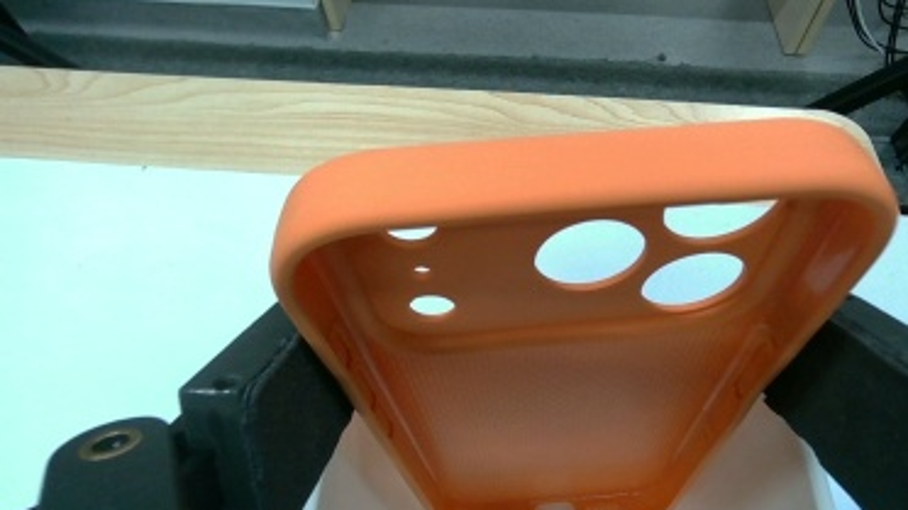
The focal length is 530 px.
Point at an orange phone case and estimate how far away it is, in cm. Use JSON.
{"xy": [550, 386], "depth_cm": 9.6}
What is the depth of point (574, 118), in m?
0.32
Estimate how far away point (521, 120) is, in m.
0.32
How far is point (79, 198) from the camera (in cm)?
25.9
